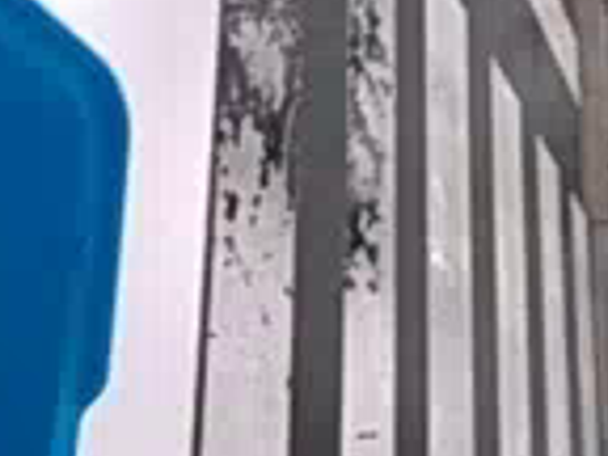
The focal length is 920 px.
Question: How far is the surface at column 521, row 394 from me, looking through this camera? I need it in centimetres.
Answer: 435.5 cm.

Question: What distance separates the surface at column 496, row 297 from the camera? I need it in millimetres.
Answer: 4155 mm.

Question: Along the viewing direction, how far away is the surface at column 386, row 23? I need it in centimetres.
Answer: 330.5 cm.

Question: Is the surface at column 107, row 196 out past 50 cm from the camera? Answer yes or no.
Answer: No.

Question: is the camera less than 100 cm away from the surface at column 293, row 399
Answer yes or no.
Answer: No.

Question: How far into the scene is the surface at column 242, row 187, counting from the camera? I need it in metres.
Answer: 2.175 m.

